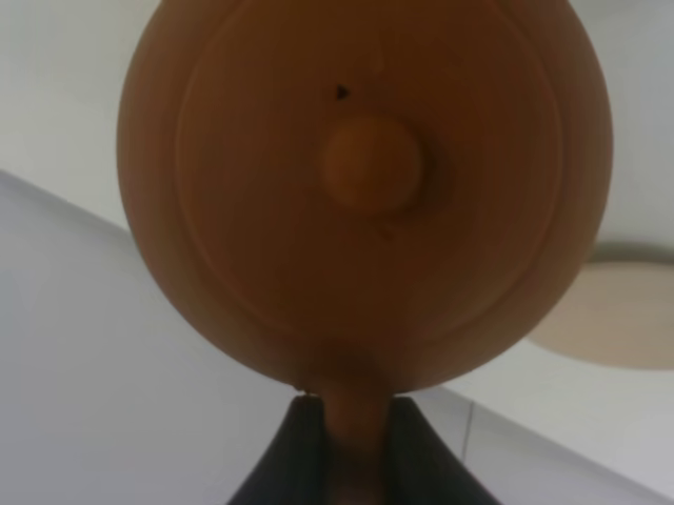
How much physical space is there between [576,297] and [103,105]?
0.716 feet

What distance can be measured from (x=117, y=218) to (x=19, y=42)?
11.2cm

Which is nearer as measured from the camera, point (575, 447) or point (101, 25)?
point (101, 25)

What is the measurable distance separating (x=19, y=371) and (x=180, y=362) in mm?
85

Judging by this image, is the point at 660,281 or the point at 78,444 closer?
the point at 660,281

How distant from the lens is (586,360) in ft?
1.114

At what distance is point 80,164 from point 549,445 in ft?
1.222

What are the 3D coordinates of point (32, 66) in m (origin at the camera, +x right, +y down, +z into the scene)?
(-0.111, -0.067, 0.236)

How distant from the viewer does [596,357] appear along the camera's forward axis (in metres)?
0.334

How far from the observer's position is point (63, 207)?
32.2 centimetres

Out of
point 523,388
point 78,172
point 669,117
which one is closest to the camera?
point 669,117

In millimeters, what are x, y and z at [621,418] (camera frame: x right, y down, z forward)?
(181, 106, 409)

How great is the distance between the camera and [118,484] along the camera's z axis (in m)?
0.381

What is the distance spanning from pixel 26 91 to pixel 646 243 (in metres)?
0.252

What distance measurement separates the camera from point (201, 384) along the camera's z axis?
1.275 feet

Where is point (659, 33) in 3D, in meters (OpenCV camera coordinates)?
(0.092, -0.062, 0.184)

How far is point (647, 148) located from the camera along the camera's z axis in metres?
0.222

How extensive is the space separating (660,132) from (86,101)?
0.206 metres

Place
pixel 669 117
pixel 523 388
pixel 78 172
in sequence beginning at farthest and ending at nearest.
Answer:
1. pixel 523 388
2. pixel 78 172
3. pixel 669 117

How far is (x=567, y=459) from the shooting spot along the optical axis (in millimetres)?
480

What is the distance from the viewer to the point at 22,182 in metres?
0.314

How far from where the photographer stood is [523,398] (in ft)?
1.362

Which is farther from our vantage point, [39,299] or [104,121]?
[39,299]
